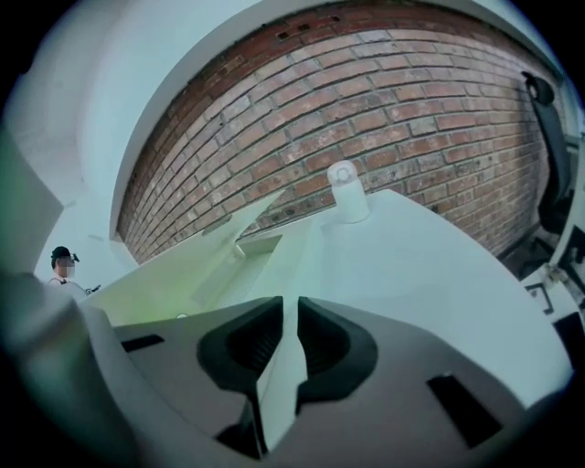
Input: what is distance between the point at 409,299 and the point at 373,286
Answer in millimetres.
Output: 46mm
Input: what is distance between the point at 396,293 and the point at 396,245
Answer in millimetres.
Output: 90mm
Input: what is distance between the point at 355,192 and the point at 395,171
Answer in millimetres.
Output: 242mm
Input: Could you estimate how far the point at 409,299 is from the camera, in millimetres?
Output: 113mm
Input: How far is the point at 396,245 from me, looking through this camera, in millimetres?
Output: 189mm
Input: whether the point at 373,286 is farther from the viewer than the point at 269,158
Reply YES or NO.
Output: NO
